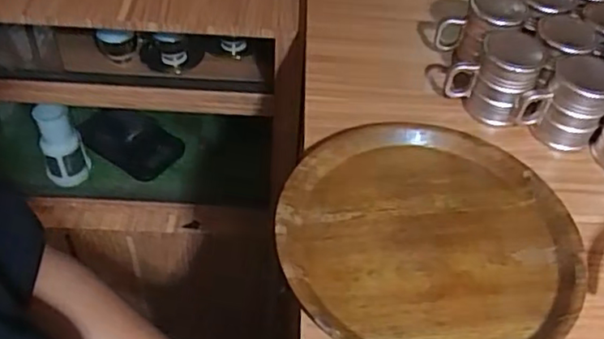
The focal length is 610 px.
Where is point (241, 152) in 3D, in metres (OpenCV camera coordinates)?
(-0.126, -0.034, 1.278)

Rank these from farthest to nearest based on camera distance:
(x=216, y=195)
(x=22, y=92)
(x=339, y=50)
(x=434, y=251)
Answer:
(x=216, y=195), (x=22, y=92), (x=339, y=50), (x=434, y=251)

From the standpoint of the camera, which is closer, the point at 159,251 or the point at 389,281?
the point at 389,281

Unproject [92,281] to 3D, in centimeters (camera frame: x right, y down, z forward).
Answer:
(-15.3, 8.2, 45.2)

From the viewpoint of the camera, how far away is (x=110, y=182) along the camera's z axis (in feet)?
4.047

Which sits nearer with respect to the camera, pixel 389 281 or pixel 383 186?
pixel 389 281

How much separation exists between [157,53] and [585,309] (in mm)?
769

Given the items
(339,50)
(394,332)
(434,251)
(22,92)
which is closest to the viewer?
(394,332)

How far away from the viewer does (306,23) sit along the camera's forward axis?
0.868 meters

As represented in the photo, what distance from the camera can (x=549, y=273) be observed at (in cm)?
57.8

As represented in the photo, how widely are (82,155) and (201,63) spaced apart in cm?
32.3

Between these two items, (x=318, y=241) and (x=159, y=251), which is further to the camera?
(x=159, y=251)

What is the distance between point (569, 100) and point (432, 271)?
0.252 m

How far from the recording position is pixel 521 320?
0.549 m

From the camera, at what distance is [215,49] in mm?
1057

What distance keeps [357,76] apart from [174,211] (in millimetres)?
557

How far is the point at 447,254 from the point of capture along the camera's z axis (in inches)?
23.08

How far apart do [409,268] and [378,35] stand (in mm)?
377

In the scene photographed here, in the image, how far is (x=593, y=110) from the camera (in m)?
0.652

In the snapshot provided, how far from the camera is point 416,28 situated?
83.7 cm

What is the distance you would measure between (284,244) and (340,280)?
62 mm

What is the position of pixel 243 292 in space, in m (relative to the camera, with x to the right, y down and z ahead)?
(-0.124, 0.262, 1.313)

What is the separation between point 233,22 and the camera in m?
0.877
